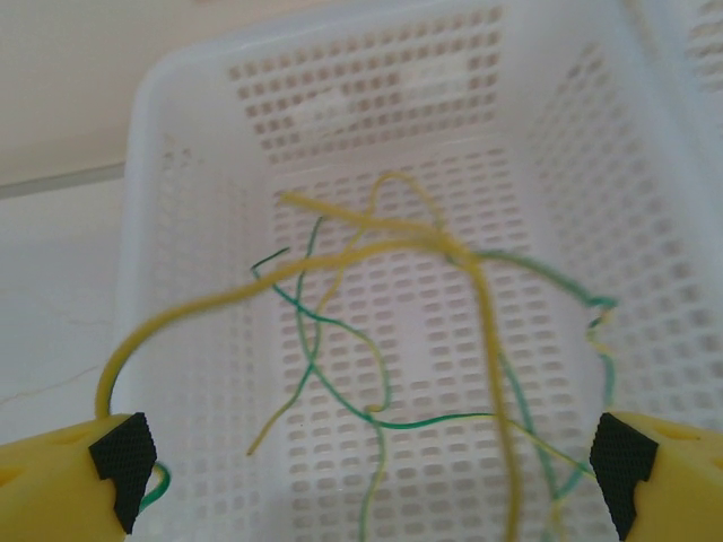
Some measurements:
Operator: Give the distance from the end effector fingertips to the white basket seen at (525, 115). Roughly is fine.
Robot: 26 cm
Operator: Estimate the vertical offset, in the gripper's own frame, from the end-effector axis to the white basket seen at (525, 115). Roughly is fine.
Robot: up: 4 cm
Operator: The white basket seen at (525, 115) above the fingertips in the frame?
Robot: yes
